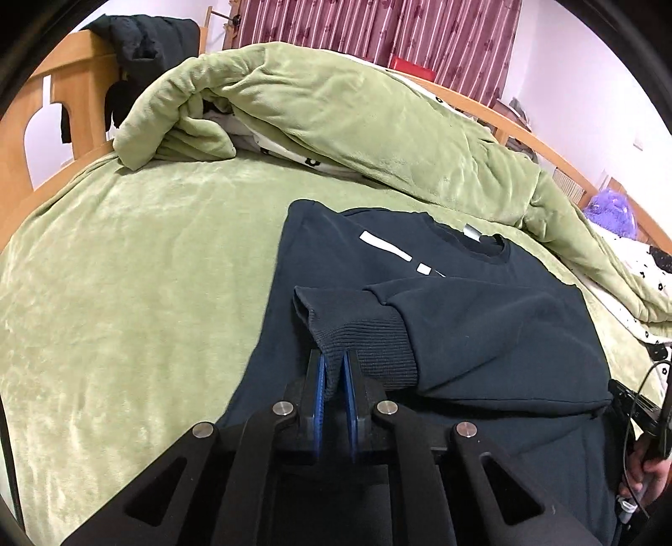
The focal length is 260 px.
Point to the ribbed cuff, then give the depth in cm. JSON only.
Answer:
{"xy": [369, 340], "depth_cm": 15.8}

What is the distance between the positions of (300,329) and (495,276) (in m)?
0.278

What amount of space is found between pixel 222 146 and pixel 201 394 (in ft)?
1.465

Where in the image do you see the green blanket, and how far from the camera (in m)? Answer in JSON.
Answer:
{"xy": [125, 273], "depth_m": 0.202}

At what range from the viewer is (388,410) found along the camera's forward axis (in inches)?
3.04

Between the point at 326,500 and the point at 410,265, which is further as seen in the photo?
the point at 410,265

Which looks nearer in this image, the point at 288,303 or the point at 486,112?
the point at 288,303

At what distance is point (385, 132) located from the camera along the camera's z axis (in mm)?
401

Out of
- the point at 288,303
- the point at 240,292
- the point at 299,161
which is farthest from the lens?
the point at 299,161

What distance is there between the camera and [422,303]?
18.9cm

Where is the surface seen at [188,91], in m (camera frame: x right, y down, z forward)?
(-0.250, -0.348, 0.293)

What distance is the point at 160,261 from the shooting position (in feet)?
0.731

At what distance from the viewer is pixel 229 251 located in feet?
0.819

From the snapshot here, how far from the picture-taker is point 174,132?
0.375 m

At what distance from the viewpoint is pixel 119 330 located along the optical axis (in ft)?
0.531

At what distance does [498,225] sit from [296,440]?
540 millimetres

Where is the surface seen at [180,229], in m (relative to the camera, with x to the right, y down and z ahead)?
(-0.180, -0.074, 0.262)

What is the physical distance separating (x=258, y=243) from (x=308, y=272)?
8.8 centimetres

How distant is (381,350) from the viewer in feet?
0.509

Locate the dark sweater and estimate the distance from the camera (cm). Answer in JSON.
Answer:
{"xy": [482, 327], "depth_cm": 18.5}
